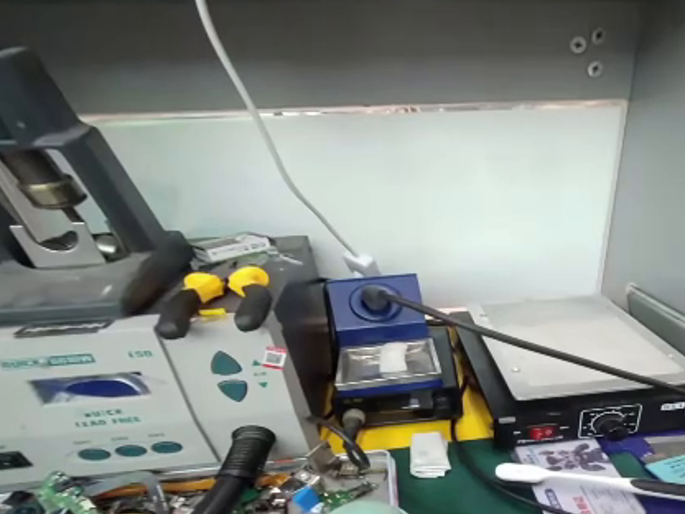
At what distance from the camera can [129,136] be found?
557 mm

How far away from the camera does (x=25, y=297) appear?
0.313m

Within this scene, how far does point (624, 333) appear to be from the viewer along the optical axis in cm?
36.2

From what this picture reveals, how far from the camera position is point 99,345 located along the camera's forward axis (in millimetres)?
290

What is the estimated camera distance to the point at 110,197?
340 mm

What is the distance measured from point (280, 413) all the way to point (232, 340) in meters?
0.060

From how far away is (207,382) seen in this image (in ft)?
0.957

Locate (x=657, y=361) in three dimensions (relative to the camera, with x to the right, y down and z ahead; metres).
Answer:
(0.206, 0.083, 0.308)

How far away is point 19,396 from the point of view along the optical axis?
0.300 metres

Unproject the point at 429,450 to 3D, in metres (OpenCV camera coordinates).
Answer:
(0.050, 0.160, 0.310)

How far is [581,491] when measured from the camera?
240mm

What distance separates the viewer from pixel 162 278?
0.358m

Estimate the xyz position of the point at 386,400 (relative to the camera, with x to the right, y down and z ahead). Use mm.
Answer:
(26, 130, 358)
